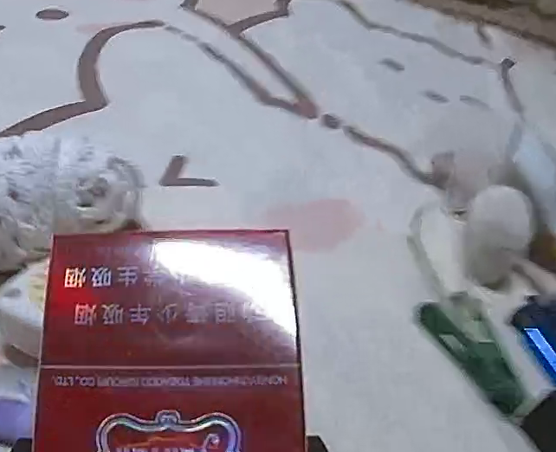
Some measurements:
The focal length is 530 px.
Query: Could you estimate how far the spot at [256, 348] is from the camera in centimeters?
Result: Somewhere near 11.0 centimeters.
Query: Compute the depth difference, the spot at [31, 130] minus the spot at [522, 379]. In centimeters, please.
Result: Around 3.9 centimeters, I think.
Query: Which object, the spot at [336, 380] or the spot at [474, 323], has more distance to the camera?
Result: It's the spot at [474, 323].
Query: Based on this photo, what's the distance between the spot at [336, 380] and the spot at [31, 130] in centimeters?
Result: Close to 17.2 centimeters.
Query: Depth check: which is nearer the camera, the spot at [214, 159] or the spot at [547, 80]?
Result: the spot at [214, 159]
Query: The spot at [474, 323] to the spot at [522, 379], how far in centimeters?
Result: Close to 3.1 centimeters.
